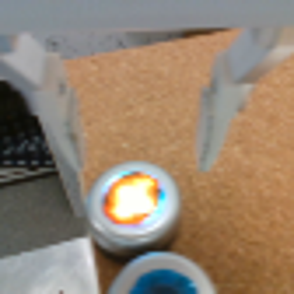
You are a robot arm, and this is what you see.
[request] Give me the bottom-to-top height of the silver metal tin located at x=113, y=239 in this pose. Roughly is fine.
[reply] about 0.04 metres
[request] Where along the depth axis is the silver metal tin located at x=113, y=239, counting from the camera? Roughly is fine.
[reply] about 0.24 metres
